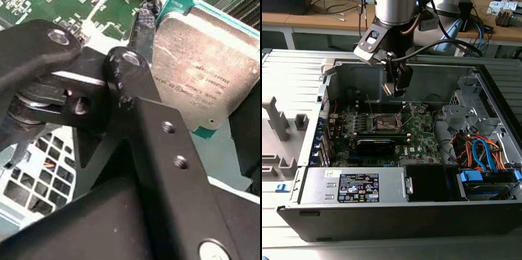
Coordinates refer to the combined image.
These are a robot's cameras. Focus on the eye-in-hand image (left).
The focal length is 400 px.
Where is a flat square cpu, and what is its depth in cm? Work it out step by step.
Pixel: (209, 74)
Opposite edges: (154, 42), (247, 93)
Size in pixels = √((247 - 154)² + (93 - 42)²) = 106 px
True size ≈ 3.9 cm
Distance = focal length · true size / size in pixels = 400 · 3.9 / 106 = 14.7 cm
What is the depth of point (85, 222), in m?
0.066
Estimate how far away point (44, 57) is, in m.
0.097
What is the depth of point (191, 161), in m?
0.082
